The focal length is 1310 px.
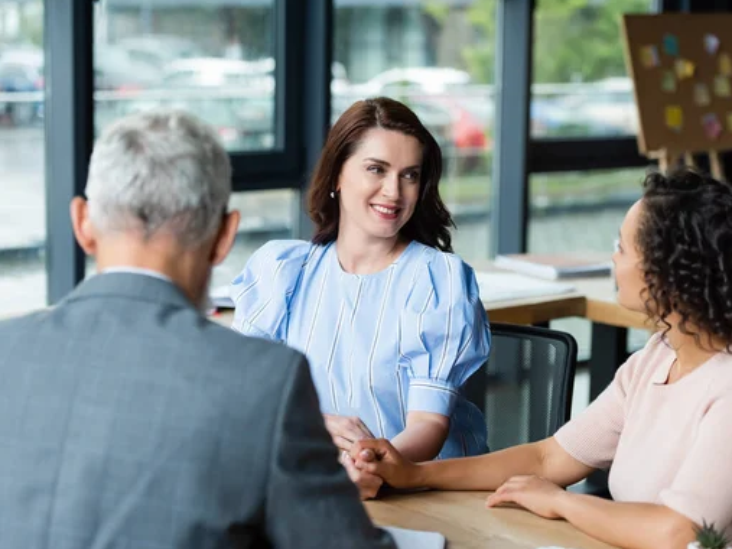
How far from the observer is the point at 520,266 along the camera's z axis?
13.5ft

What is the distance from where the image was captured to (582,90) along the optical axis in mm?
5690

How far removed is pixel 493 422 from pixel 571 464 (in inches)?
31.1

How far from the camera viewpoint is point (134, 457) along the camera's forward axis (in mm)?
1337

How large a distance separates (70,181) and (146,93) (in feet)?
1.52

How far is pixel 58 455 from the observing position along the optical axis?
136 centimetres

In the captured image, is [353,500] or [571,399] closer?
[353,500]

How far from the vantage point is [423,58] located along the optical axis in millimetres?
5126

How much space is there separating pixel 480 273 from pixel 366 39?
1.32 meters

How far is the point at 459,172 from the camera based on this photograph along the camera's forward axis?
537 cm

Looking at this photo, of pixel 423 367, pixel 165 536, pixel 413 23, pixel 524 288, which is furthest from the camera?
pixel 413 23

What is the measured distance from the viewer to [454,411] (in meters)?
2.64

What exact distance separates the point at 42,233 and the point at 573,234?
2606 mm

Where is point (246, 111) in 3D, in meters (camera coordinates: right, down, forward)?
(-0.43, -0.58, 4.66)

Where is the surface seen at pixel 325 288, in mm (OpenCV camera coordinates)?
(-85, 29, 2742)

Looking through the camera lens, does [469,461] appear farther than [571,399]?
No

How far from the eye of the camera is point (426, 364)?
2.55m

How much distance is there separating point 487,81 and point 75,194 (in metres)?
1.97

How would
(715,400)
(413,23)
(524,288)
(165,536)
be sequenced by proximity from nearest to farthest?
(165,536), (715,400), (524,288), (413,23)

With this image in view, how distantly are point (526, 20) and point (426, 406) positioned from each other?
10.2 feet

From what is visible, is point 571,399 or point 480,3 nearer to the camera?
point 571,399

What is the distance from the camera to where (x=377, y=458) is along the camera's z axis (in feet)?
6.81

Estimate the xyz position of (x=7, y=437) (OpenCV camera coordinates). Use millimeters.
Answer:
(-376, 170, 1379)
